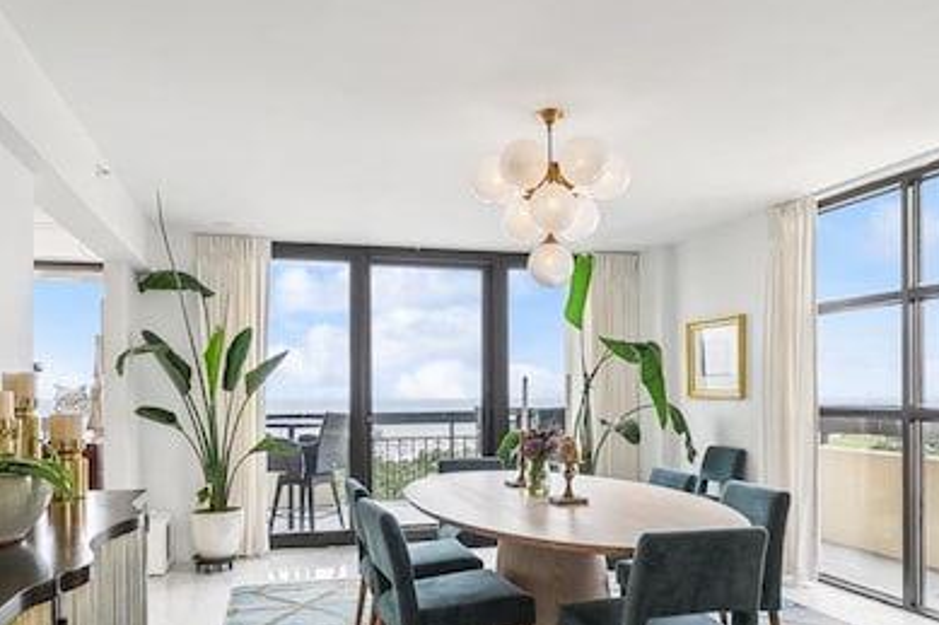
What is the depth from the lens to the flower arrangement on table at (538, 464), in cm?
347.7
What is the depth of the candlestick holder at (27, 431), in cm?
231.6
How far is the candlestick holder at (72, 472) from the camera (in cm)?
239.3
